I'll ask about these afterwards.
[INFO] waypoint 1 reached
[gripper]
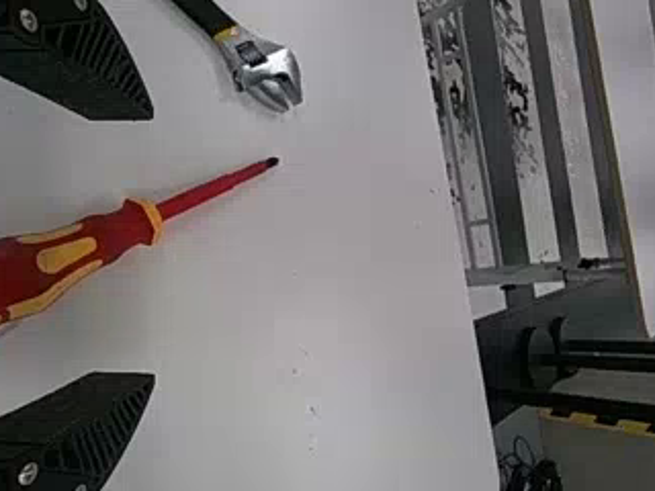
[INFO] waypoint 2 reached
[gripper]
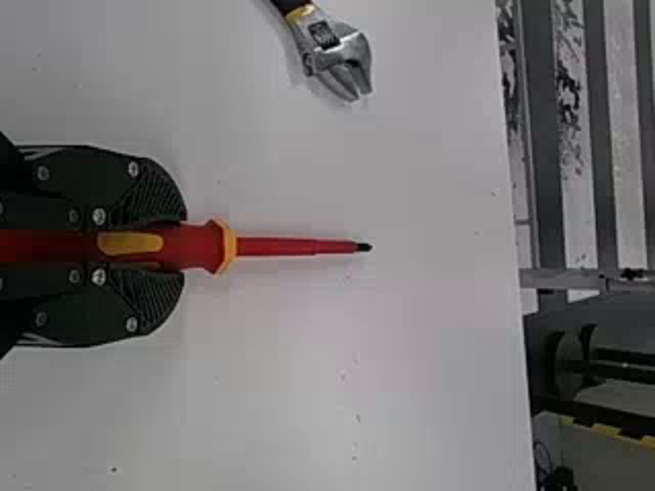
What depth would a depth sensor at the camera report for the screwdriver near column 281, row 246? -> It's about 23 cm away.
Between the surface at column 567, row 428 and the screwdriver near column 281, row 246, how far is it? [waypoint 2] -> ~234 cm
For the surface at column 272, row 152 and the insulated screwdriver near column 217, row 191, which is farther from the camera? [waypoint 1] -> My answer is the surface at column 272, row 152.
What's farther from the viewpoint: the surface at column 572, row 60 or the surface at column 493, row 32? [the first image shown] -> Probably the surface at column 572, row 60.
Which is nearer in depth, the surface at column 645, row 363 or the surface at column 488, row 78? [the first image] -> The surface at column 645, row 363 is closest.
